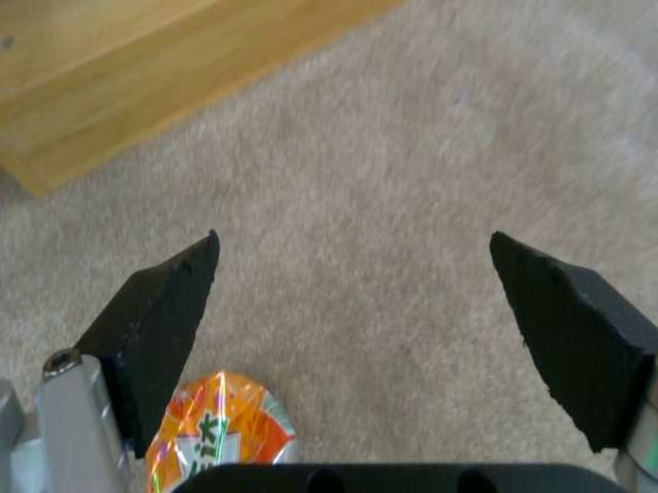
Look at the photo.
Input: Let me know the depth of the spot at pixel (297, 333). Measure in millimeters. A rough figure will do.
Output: about 307 mm
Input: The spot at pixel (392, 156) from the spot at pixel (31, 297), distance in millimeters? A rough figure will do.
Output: about 390 mm
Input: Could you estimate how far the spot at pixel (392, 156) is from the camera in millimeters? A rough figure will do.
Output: about 385 mm
